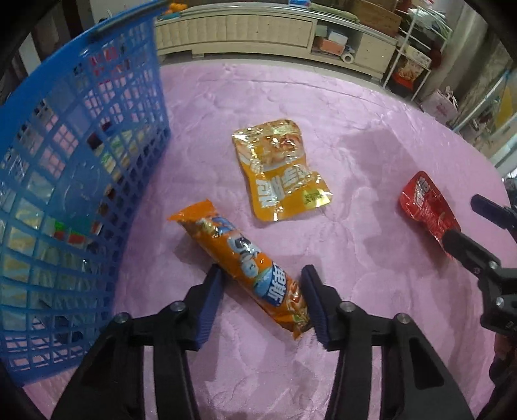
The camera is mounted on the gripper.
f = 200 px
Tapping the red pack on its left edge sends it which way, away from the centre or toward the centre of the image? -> Away from the centre
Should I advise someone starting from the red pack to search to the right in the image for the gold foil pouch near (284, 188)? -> No
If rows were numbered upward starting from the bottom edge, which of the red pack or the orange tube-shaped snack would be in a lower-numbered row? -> The orange tube-shaped snack
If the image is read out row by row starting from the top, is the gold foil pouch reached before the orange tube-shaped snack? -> Yes
